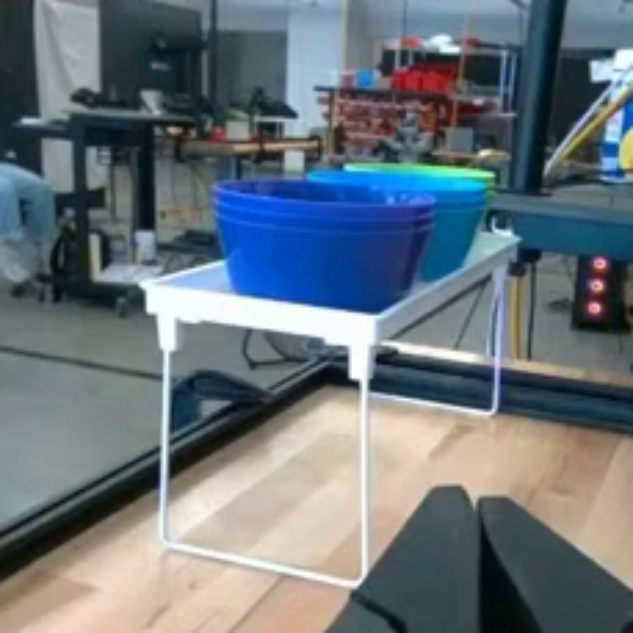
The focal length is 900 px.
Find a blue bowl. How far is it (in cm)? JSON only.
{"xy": [330, 269], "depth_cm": 47.3}
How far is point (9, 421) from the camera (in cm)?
266.8
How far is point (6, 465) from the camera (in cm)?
239.3
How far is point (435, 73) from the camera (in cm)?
453.4
